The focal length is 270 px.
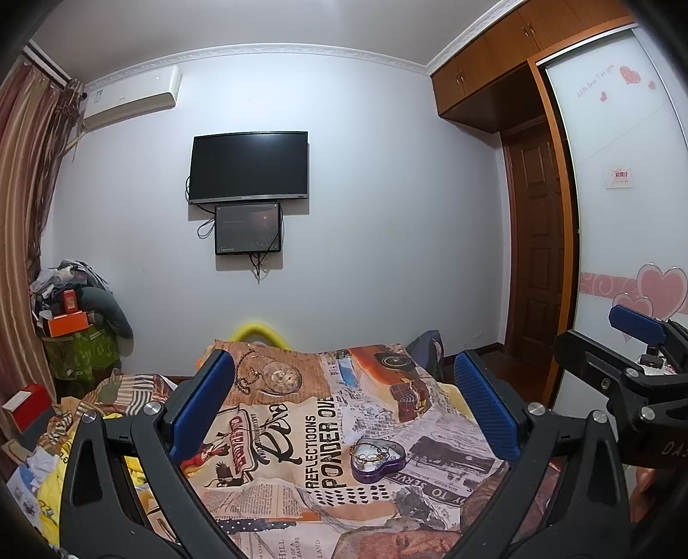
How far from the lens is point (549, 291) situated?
5.177ft

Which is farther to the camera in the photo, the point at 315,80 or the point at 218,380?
the point at 315,80

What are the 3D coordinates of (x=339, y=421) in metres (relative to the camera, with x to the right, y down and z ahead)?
(-0.012, 0.325, 0.535)

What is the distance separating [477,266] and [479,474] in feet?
6.376

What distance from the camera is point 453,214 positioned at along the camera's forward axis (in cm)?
188.2

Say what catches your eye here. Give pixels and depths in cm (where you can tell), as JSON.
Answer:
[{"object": "printed bedspread", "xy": [300, 430], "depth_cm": 49.8}, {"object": "orange box", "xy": [69, 324]}, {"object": "purple heart-shaped tin", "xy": [379, 462], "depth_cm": 38.1}]

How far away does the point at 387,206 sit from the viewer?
172.8cm

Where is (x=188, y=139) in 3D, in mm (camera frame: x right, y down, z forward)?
(-1015, -899, 1327)

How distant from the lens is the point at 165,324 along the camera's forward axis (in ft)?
4.594

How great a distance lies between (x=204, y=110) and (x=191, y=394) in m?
1.917

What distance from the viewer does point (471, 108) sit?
1.538 meters

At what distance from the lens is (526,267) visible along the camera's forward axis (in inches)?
71.57

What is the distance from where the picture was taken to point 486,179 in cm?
195.7

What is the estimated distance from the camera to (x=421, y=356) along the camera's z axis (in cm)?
162.6

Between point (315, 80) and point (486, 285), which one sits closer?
point (315, 80)

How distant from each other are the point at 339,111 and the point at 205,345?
5.922ft

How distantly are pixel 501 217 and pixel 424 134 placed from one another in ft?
3.342

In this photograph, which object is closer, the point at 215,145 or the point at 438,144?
the point at 215,145
